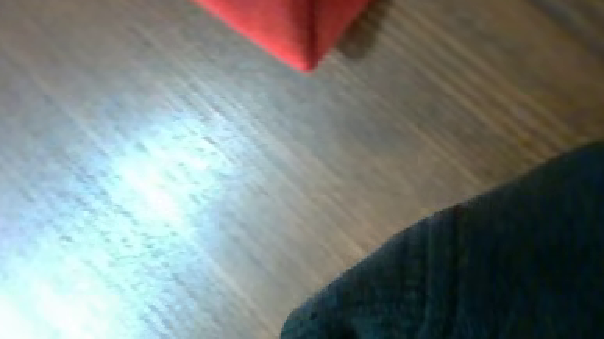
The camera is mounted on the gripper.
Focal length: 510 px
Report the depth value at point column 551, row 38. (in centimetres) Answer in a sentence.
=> The distance between the lens and point column 551, row 38 is 9.9 cm.
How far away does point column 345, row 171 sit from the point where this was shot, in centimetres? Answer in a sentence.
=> Looking through the camera, point column 345, row 171 is about 12.9 cm away.
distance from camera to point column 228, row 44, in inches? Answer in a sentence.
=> Point column 228, row 44 appears at a camera distance of 5.5 in.
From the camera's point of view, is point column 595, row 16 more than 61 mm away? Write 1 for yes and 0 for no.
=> 1
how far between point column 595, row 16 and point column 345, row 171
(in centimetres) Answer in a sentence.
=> The segment joining point column 595, row 16 and point column 345, row 171 has a length of 6.4 cm.
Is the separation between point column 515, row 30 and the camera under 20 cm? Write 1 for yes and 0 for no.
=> 1
